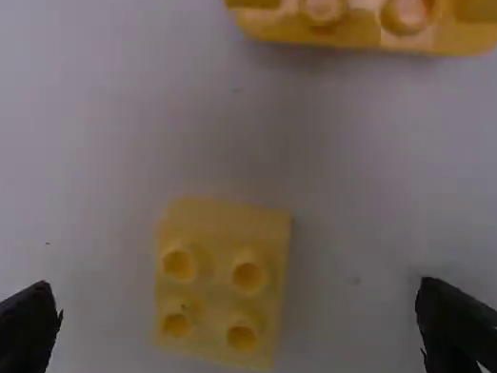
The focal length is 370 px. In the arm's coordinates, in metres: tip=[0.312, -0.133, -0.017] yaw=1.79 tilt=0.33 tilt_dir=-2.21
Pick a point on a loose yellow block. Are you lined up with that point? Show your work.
Loose yellow block: at (224, 302)
Where the gripper would land: (238, 301)
Gap right in the picture ≈ -0.002 m
Gap up in the picture ≈ 0.004 m
Picture right, in the arm's axes = (cos(yaw), sin(yaw)) = (cos(1.79), sin(1.79)) = (-0.217, 0.976)
Picture up, in the arm's axes = (-sin(yaw), cos(yaw)) = (-0.976, -0.217)
Move = gap right × picture right + gap up × picture up = -0.002 × (-0.217, 0.976) + 0.004 × (-0.976, -0.217) = (-0.003, -0.003) m
New position = tip + move = (0.312, -0.133) + (-0.003, -0.003) = (0.309, -0.136) m
Distance to move = √((-0.003)² + (-0.003)²) = 0.004 m
Lined up (within 0.02 m)? 0.004 < 0.02, so yes
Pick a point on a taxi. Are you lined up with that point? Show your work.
Taxi: at (363, 29)
Where the gripper would land: (238, 301)
Gap right in the picture ≈ 0.026 m
Gap up in the picture ≈ 0.065 m
Picture right, in the arm's axes = (cos(yaw), sin(yaw)) = (cos(1.79), sin(1.79)) = (-0.217, 0.976)
Picture up, in the arm's axes = (-sin(yaw), cos(yaw)) = (-0.976, -0.217)
Move = gap right × picture right + gap up × picture up = 0.026 × (-0.217, 0.976) + 0.065 × (-0.976, -0.217) = (-0.069, 0.011) m
New position = tip + move = (0.312, -0.133) + (-0.069, 0.011) = (0.243, -0.122) m
Distance to move = √((-0.069)² + 0.011²) = 0.070 m
Lined up (within 0.02 m)? 0.070 ≥ 0.02, so no
